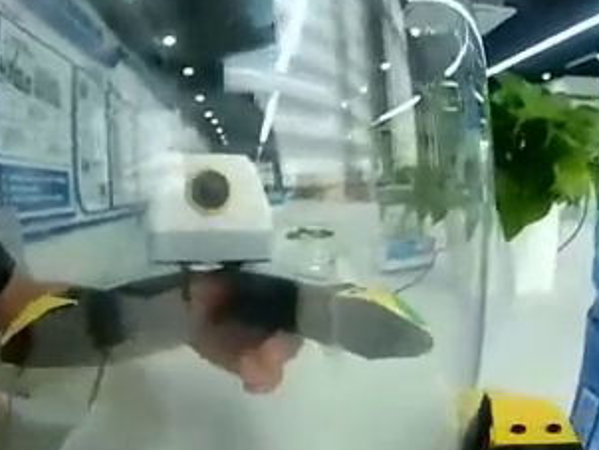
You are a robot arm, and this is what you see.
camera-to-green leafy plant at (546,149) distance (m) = 0.45
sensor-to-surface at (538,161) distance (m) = 0.46
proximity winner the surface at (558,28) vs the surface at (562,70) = surface at (558,28)
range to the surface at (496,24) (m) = 3.46
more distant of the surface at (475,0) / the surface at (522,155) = surface at (475,0)
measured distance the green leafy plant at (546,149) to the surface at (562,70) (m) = 5.56
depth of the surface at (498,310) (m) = 0.51
